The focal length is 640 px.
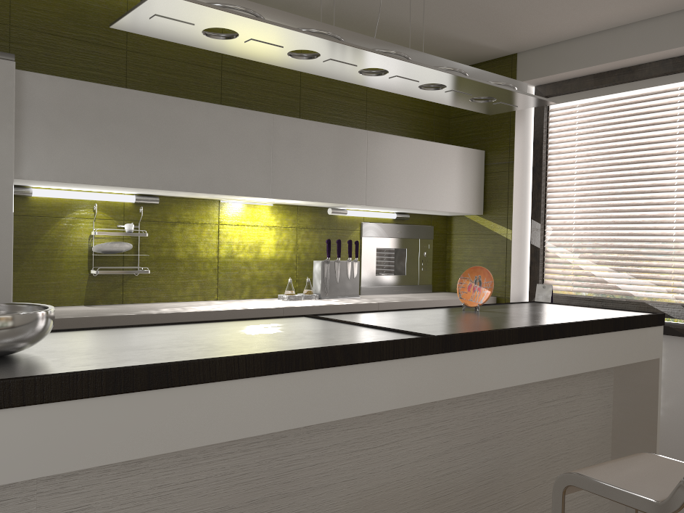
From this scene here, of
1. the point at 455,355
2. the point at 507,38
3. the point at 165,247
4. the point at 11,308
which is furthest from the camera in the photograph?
the point at 507,38

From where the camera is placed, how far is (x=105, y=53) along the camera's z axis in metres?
3.06

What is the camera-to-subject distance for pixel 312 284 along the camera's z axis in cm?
380

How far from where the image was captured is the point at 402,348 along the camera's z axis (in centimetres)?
182

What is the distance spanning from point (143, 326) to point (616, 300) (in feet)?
9.47

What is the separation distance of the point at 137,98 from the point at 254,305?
1141 mm

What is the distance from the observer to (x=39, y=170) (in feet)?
8.47

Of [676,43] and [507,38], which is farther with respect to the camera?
[507,38]

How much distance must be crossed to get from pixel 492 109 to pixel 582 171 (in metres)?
1.58

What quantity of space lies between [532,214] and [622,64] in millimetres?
1046

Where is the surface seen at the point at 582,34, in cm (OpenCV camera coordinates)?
(140, -130, 379)

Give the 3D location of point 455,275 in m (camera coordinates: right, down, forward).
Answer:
(0.80, 0.13, 4.57)

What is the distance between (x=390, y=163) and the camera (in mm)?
3811

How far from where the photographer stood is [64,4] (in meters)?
2.94

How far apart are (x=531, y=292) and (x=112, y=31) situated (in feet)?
9.67

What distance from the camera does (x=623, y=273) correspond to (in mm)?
3843

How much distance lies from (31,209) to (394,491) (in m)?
2.00

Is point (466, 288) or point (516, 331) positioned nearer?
point (516, 331)

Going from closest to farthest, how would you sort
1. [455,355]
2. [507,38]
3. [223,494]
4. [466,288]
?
[223,494], [455,355], [466,288], [507,38]

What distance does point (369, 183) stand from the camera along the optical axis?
371cm

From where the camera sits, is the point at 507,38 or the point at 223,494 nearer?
the point at 223,494

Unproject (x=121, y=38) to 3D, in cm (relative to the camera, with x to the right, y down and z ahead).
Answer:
(-107, -106, 311)

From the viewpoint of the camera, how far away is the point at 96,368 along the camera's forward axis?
132 cm
